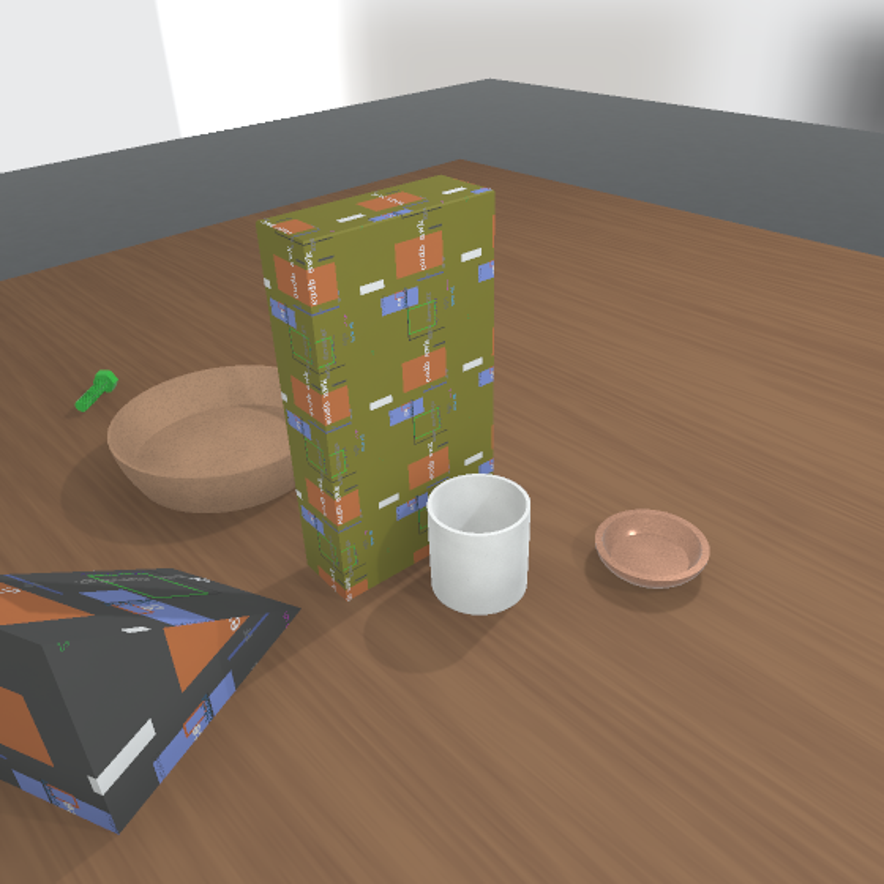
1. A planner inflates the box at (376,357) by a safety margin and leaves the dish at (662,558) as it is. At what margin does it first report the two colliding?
6.5 cm
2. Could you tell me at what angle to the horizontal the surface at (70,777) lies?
90 degrees
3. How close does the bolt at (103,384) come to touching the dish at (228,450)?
6.8 cm
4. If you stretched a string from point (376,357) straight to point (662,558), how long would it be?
20.4 cm
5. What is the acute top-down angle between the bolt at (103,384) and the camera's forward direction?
8 degrees
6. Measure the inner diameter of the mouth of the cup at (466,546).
5.0 cm
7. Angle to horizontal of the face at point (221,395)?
70 degrees
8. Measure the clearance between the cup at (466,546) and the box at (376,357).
0.8 cm
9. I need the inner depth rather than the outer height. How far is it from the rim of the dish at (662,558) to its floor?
1.1 cm
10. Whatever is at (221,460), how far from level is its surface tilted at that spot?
0 degrees
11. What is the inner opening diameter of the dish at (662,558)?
5.5 cm
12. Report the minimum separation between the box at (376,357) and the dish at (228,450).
5.9 cm
